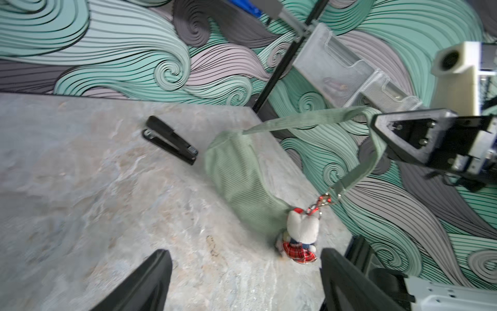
Is a leftward move in the image the correct choice for getting from the black stapler to the red plaid skirt?

no

If a laser dot intended for the black stapler fell on the red plaid skirt, would the dot be off to the right or left of where it should be?

right

